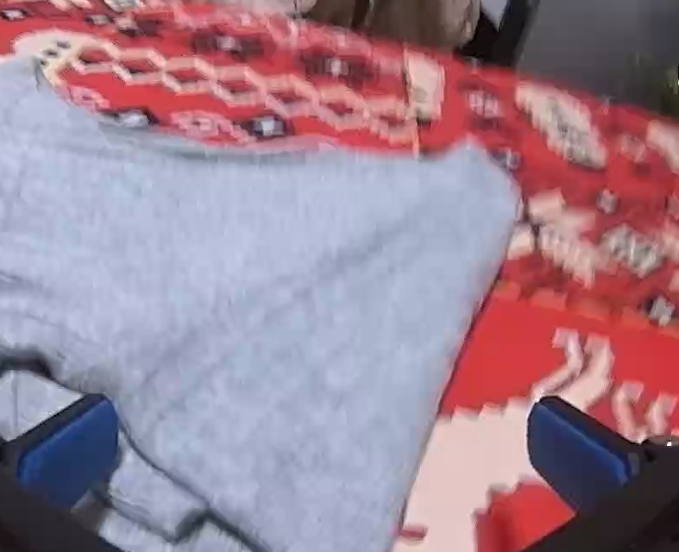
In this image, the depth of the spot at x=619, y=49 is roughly 1422 millimeters.
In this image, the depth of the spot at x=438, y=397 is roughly 197 millimeters.
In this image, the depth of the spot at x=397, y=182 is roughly 275 millimeters.
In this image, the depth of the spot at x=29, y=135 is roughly 243 millimeters.
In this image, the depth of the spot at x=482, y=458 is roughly 199 millimeters.
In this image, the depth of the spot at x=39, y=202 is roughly 212 millimeters.
